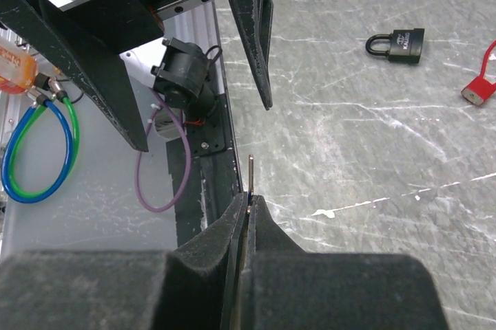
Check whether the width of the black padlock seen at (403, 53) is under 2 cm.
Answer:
No
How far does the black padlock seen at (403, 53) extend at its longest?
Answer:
8.7 cm
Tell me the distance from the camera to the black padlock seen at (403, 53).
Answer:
47.8 cm
